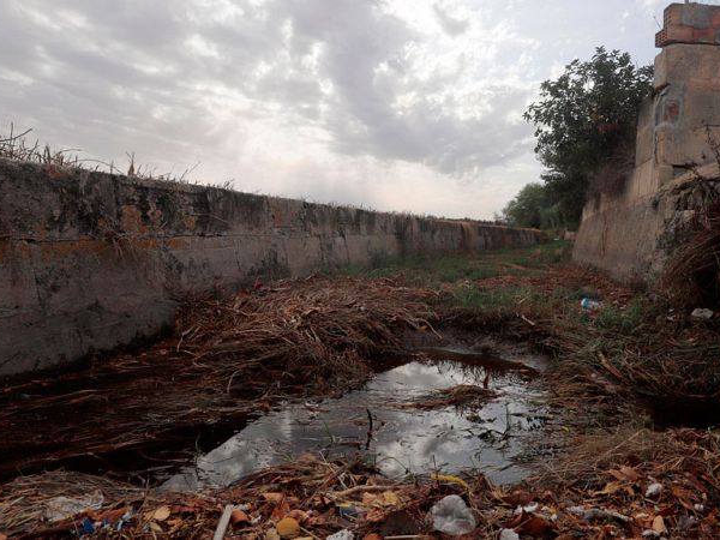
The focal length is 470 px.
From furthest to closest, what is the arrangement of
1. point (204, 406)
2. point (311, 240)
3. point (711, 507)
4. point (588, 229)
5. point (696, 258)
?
point (588, 229), point (311, 240), point (696, 258), point (204, 406), point (711, 507)

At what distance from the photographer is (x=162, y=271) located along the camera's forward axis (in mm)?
4079

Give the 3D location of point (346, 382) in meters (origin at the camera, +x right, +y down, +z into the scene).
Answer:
(-0.08, 0.76, 3.22)

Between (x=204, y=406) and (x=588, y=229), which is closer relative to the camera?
(x=204, y=406)

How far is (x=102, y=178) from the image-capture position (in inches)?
144

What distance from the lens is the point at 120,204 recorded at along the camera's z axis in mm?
3796

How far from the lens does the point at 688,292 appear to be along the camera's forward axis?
3.62 meters

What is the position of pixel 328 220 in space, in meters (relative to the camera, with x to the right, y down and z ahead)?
(-0.45, -0.75, 7.22)

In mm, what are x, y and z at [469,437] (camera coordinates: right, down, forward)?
(552, 834, 2316)

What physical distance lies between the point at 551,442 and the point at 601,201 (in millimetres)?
7537

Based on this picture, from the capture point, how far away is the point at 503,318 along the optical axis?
4439mm

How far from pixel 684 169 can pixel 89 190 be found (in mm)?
6293

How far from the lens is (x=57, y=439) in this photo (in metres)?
2.36

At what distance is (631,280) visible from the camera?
5746 millimetres

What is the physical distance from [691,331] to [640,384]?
2.82ft

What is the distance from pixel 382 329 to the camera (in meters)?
4.14

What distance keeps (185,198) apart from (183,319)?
1137 mm

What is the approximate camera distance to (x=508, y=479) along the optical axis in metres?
1.89

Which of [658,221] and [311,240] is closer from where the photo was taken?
[658,221]

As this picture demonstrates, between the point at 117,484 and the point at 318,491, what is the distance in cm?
81

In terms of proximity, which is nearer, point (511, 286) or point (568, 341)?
point (568, 341)

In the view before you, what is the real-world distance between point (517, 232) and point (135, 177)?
633 inches

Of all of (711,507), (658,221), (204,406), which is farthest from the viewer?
(658,221)
